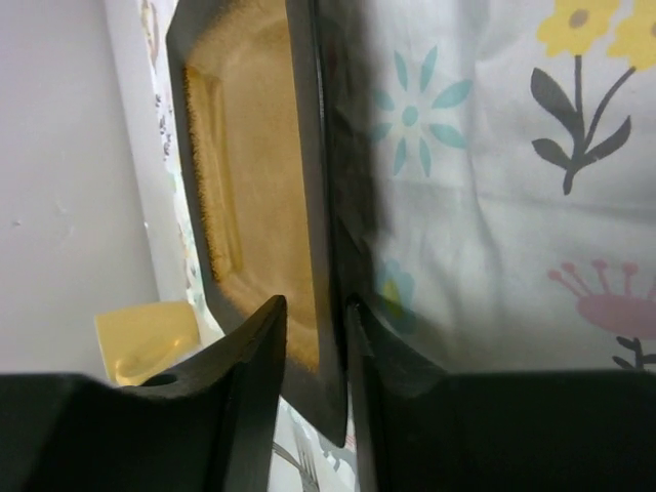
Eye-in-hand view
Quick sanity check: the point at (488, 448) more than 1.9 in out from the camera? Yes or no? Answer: no
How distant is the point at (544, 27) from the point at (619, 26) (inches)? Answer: About 0.6 in apart.
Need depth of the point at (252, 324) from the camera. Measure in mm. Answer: 109 mm from the camera.
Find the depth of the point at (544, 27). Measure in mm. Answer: Looks like 82 mm.
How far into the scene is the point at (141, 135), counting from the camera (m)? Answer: Somewhere near 0.547 m.
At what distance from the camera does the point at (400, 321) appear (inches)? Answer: 5.6 in.
